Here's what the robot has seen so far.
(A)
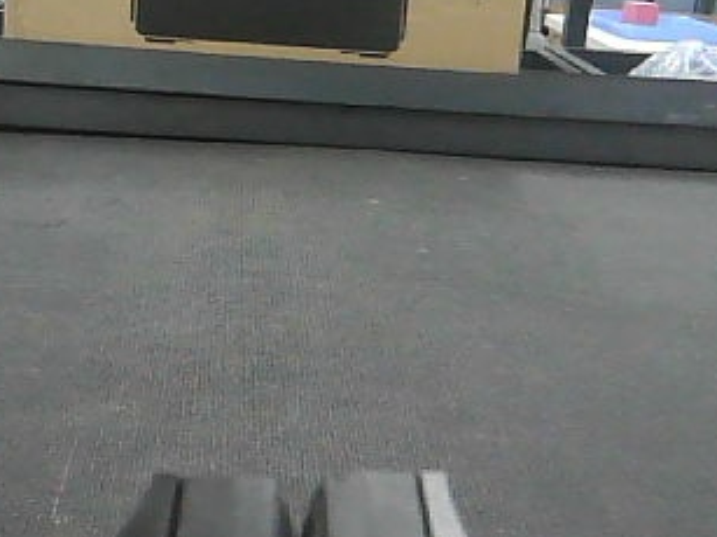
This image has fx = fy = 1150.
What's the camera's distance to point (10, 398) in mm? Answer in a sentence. That's 506 mm.
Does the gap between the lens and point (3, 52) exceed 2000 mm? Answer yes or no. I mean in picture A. no
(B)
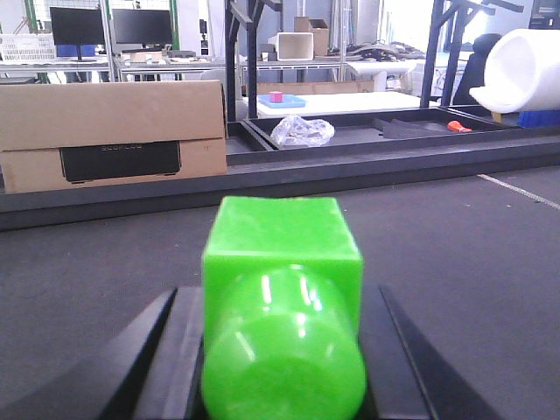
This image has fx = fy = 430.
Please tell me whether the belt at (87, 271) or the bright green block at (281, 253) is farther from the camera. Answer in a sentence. The belt is deeper.
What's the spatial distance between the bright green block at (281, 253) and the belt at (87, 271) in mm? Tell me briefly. About 742 mm, straight-line.
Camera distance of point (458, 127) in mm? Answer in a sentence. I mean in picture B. I'd estimate 1912 mm.
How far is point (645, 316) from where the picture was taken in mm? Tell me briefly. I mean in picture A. Depth: 684 mm.
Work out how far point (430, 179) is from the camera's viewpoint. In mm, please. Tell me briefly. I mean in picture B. Around 1186 mm.
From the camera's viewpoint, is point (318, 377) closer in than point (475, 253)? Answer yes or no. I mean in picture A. yes
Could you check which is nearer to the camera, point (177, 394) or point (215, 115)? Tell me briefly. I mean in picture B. Point (177, 394).
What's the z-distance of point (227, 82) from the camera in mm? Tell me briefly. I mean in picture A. About 969 mm.
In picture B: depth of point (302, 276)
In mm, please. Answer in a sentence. It's roughly 90 mm from the lens.
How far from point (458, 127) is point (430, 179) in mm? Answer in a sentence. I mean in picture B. My estimate is 861 mm.
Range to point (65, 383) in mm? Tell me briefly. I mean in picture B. Roughly 79 mm.
